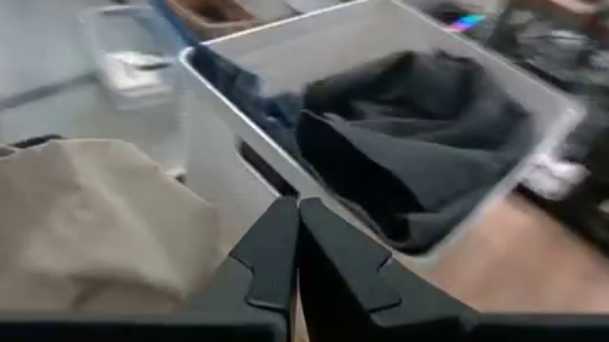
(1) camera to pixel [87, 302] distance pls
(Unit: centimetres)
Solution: 27.0
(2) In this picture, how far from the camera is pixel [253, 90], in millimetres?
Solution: 429
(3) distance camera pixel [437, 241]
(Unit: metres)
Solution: 0.344
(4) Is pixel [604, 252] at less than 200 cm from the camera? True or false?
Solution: true
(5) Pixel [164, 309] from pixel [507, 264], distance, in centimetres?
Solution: 50.6
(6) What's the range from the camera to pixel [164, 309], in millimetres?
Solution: 306
